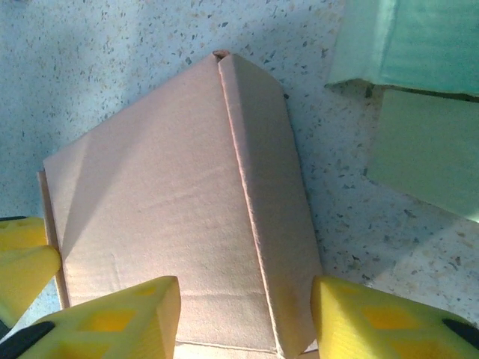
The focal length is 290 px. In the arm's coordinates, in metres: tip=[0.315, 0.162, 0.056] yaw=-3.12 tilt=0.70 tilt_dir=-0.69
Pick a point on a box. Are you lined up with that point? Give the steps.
Box: pixel (183, 187)
Spot straight below the gripper: (250, 288)
Gap right in the picture ≈ -0.028 m
Gap up in the picture ≈ 0.033 m
Picture right, in the arm's axes = (cos(yaw), sin(yaw)) = (cos(-3.12), sin(-3.12)) = (-1.000, -0.022)
Picture up, in the arm's axes = (-sin(yaw), cos(yaw)) = (0.022, -1.000)
Move = gap right * picture right + gap up * picture up = -0.028 * (-1.000, -0.022) + 0.033 * (0.022, -1.000) = (0.029, -0.032) m
New position = tip + move = (0.315, 0.162) + (0.029, -0.032) = (0.344, 0.130) m
Length of the move = sqrt(0.029^2 + (-0.032)^2) = 0.043 m
Lined up (within 0.02 m)? 0.043 >= 0.02, so no
